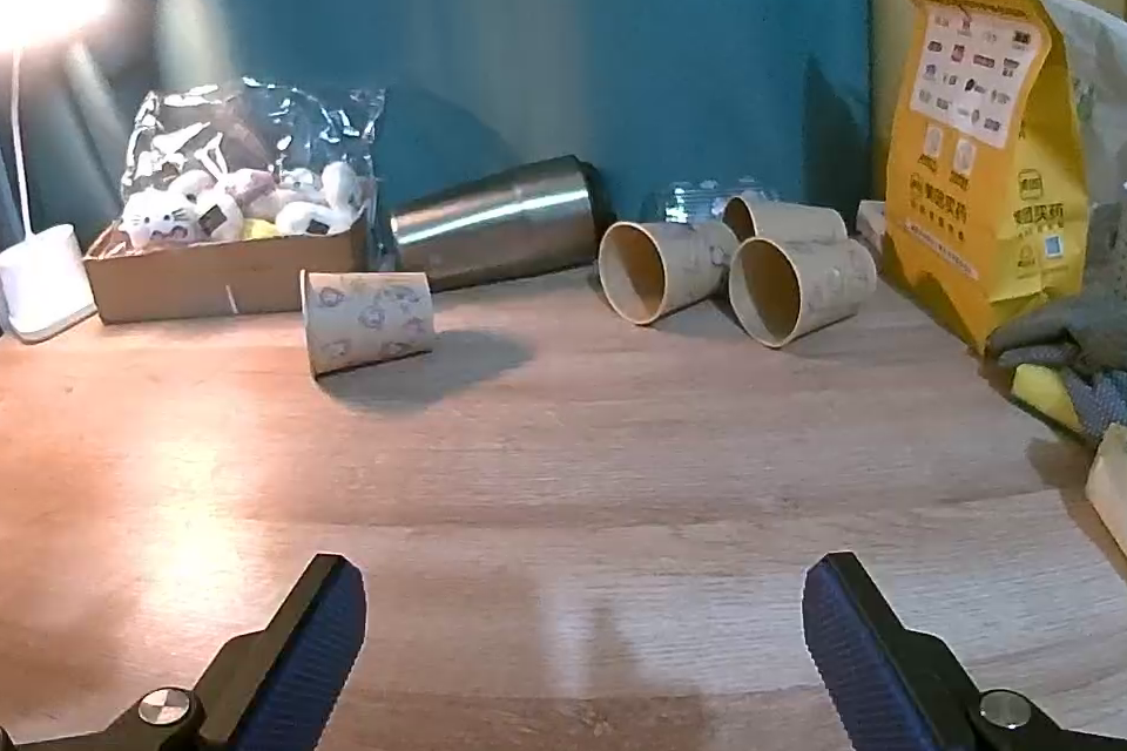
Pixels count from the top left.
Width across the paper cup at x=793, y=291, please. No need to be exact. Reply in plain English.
Maybe 0.06 m.
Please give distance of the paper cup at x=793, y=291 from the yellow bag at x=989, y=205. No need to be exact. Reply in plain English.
The distance is about 0.15 m.
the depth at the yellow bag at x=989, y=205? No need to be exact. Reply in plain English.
Looks like 0.40 m.
